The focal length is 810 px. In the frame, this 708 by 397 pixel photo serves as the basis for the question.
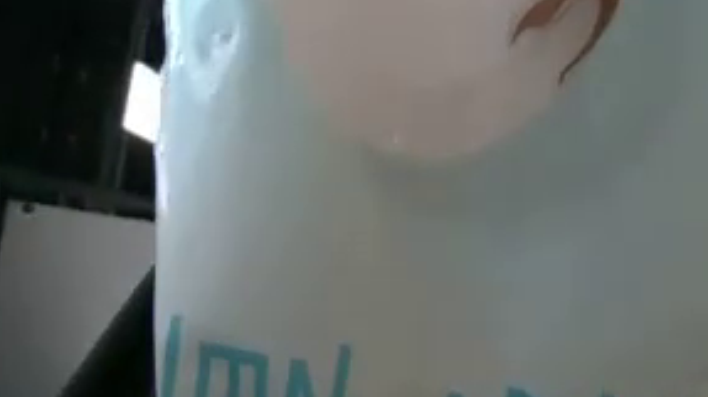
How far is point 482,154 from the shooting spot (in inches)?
3.05

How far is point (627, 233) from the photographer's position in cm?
7.7

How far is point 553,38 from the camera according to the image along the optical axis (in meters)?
0.076

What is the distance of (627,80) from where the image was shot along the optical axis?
7.7 centimetres

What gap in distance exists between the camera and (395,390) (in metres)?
0.077

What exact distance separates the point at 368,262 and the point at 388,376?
0.037 feet

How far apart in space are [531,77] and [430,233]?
0.018 meters

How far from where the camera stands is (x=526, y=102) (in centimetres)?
7.7

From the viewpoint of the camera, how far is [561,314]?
0.077 metres

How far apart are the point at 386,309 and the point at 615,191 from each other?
0.99 inches

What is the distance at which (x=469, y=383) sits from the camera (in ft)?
0.251

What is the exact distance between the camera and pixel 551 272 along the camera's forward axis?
3.04 inches

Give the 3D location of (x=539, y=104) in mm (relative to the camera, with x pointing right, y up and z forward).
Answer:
(18, 9, 77)

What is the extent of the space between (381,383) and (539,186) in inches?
0.97

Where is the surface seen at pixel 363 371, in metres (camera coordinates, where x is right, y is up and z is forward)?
(0.001, -0.017, 0.078)

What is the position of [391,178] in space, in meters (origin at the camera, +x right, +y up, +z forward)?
(0.004, 0.002, 0.079)
